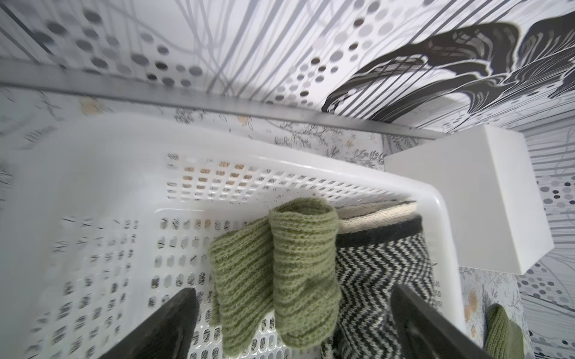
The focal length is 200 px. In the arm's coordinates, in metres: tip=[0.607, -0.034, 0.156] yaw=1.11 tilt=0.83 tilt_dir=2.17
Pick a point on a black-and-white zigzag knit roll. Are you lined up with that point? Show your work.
Black-and-white zigzag knit roll: at (382, 257)
Spot straight below the gripper: (241, 267)
Error right in the image ≈ 0.138 m
Error up in the image ≈ 0.003 m
Image right, in the arm's axes = (cos(yaw), sin(yaw)) = (cos(1.11), sin(1.11)) = (0.445, 0.896)
Image up, in the arm's axes = (-sin(yaw), cos(yaw)) = (-0.896, 0.445)
Move = error right · image right + error up · image up = 0.138 · (0.445, 0.896) + 0.003 · (-0.896, 0.445) = (0.059, 0.125) m
Target = tip + move = (0.607, -0.034) + (0.059, 0.125) = (0.666, 0.091) m
Length of the move = √(0.059² + 0.125²) = 0.138 m
Lined up (within 0.02 m)? 0.138 ≥ 0.02, so no
